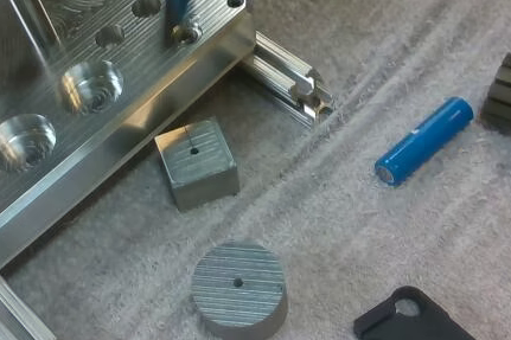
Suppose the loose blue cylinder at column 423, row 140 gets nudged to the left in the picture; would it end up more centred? yes
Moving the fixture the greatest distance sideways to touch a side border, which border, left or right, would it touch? right
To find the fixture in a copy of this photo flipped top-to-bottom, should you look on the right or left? left
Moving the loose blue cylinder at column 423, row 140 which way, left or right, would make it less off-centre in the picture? left
